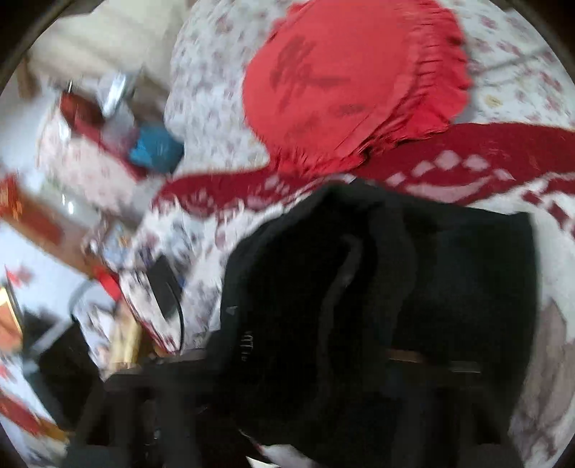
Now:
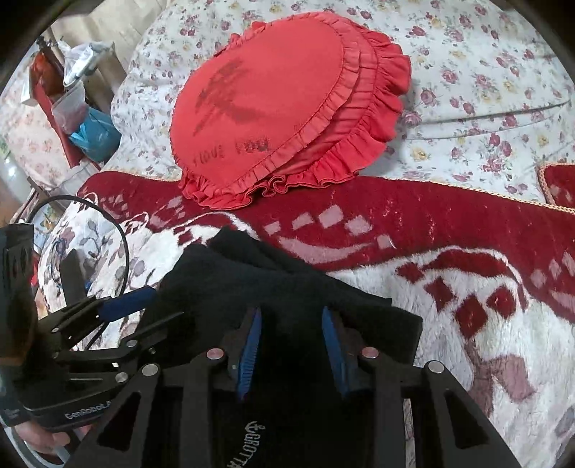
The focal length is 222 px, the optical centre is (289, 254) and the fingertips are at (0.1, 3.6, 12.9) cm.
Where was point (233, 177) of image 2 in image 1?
[335, 142]
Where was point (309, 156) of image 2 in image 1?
[405, 111]
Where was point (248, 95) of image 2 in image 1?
[324, 65]
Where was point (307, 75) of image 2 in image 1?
[376, 37]
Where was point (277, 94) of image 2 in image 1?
[356, 58]
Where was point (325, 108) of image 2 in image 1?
[406, 64]
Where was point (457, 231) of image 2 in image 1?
[550, 161]
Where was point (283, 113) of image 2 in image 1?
[368, 75]
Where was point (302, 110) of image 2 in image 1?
[385, 69]
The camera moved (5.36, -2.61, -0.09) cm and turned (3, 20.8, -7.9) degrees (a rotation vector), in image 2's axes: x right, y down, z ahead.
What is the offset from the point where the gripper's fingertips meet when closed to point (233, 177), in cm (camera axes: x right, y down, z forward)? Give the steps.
In image 1: (335, 142)
Lens distortion: too large to triangulate
Estimated depth ~ 26.9 cm
Right of the camera ~ -7.3 cm
Down from the camera ~ -10.0 cm
Offset = (right, down, depth) - fingertips = (-7.3, -10.0, 26.9) - (0.1, 3.6, 12.9) = (-7.4, -13.6, 14.0) cm
Between the fingers? no
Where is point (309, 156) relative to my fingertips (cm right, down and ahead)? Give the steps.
In image 1: (405, 111)
Lens distortion: too large to triangulate
Estimated depth ~ 24.2 cm
Right of the camera ~ 2.4 cm
Down from the camera ~ -11.6 cm
Offset = (right, down, depth) - fingertips = (2.4, -11.6, 24.2) - (0.1, 3.6, 12.9) = (2.3, -15.2, 11.3) cm
Between the fingers? no
